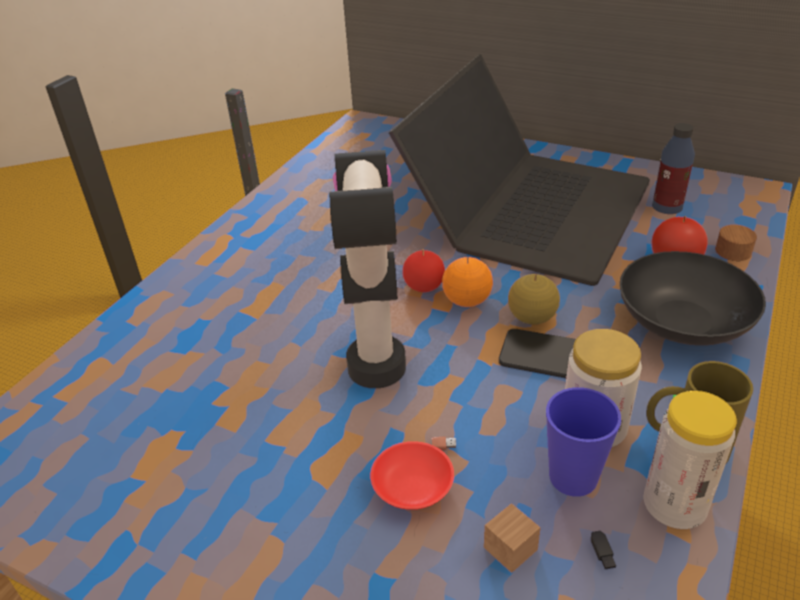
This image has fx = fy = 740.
The distance from the camera to point (475,275) comes out to 106.8 centimetres.
Of the jar @ (689,459) and the bowl @ (691,297), the camera is closer to the jar.
From the viewpoint of this photo, the plug @ (603,549) is 77.3 centimetres away.
